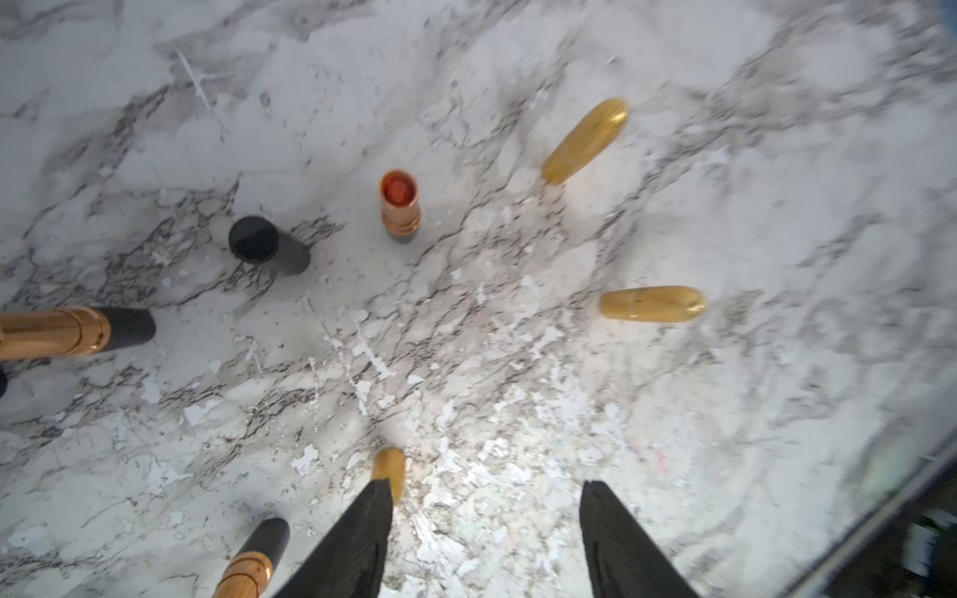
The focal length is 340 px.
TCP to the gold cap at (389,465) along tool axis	0.07 meters
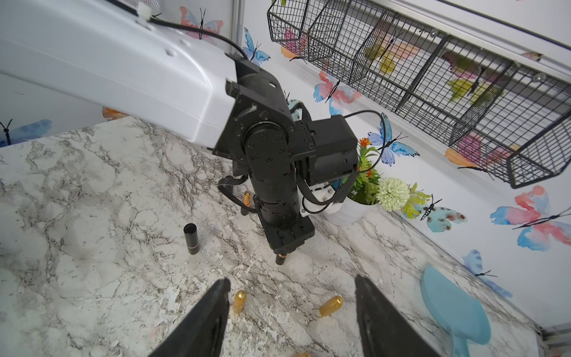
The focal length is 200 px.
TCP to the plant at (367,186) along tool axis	0.31 meters
